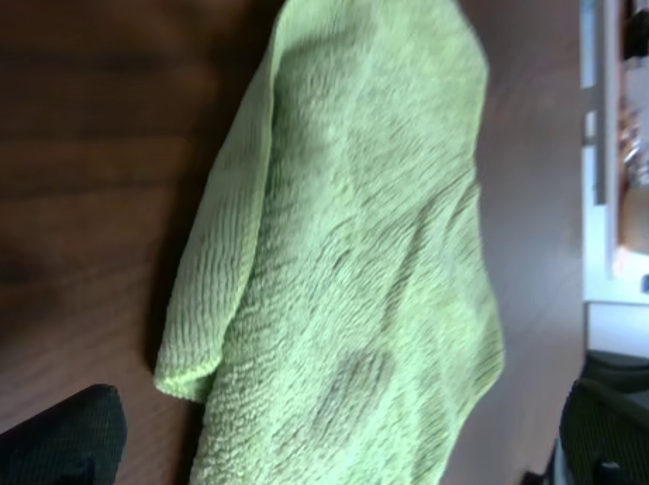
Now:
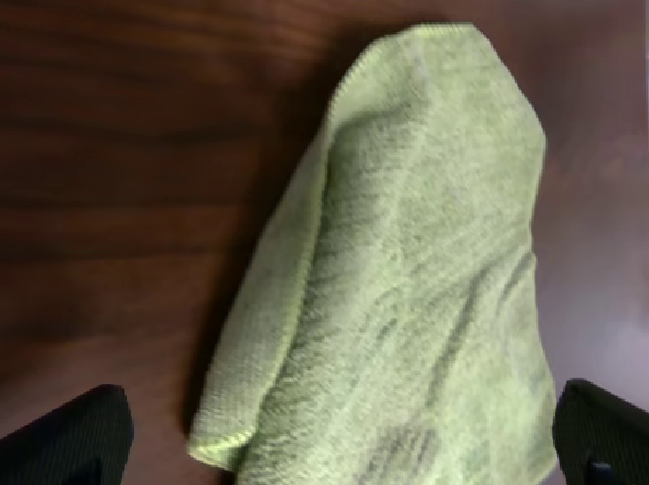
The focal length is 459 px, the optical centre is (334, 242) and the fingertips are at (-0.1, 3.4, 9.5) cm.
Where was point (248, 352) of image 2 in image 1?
[208, 284]
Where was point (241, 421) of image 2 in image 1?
[206, 351]
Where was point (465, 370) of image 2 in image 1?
[416, 296]
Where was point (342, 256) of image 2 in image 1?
[296, 185]
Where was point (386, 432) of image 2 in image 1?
[345, 357]
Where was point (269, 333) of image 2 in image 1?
[228, 264]
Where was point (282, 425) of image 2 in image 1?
[246, 353]
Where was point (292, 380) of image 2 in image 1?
[253, 309]
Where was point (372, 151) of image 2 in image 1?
[319, 78]
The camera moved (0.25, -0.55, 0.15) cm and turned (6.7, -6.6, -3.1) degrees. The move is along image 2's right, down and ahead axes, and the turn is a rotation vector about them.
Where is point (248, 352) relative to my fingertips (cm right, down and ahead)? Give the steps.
Same point in image 1: (208, 284)
Lens distortion: small
Without the rotation = (208, 284) rotated by (-6.7, 6.6, 3.1) degrees = (258, 332)
Shift in y = 332 − 352 = -20 px
Pixels from centre = 332 − 242 = 90 px
Depth = (focal length × move down − pixels from centre × move ahead) / shift = (459 × (-0.55) − 90 × 0.15) / (-20) = (-252.45 − 13.5) / (-20) = -265.95 / (-20) = 13.3 cm
Right of the camera = (x − centre x) × depth / focal length = (248 − 334) × 13.3 / 459 = -2.5 cm
Down from the camera = (y − centre y) × depth / focal length = (352 − 242) × 13.3 / 459 = 3.2 cm
Offset = (right, down, depth) − fingertips = (-2.5, 3.2, 13.3) − (-0.1, 3.4, 9.5) = (-2.4, -0.2, 3.8) cm
If I closed now, would that point be between the fingertips? no
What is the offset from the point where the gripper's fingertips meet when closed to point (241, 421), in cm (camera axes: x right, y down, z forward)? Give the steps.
Same point in image 1: (206, 351)
Lens distortion: small
Without the rotation = (206, 351) rotated by (-6.7, 6.6, 3.1) degrees = (251, 400)
Shift in y = 400 − 421 = -21 px
Pixels from centre = 400 − 242 = 158 px
Depth = (focal length × move down − pixels from centre × move ahead) / shift = (459 × (-0.55) − 158 × 0.15) / (-21) = (-252.45 − 23.7) / (-21) = -276.15 / (-21) = 13.1 cm
Right of the camera = (x − centre x) × depth / focal length = (241 − 334) × 13.1 / 459 = -2.7 cm
Down from the camera = (y − centre y) × depth / focal length = (421 − 242) × 13.1 / 459 = 5.1 cm
Offset = (right, down, depth) − fingertips = (-2.7, 5.1, 13.1) − (-0.1, 3.4, 9.5) = (-2.6, 1.7, 3.6) cm
If I closed now, would that point be between the fingertips? no
